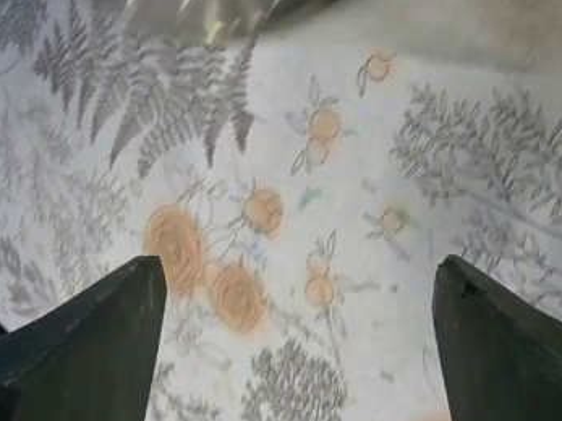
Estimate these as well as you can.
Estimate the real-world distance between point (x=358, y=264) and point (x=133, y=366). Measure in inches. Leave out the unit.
5.3
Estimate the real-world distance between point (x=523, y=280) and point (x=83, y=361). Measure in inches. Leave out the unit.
5.9
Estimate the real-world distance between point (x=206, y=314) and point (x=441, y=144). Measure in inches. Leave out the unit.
5.2
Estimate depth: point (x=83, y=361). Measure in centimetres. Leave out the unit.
9.8
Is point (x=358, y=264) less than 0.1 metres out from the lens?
no
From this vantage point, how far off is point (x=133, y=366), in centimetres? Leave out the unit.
12.5
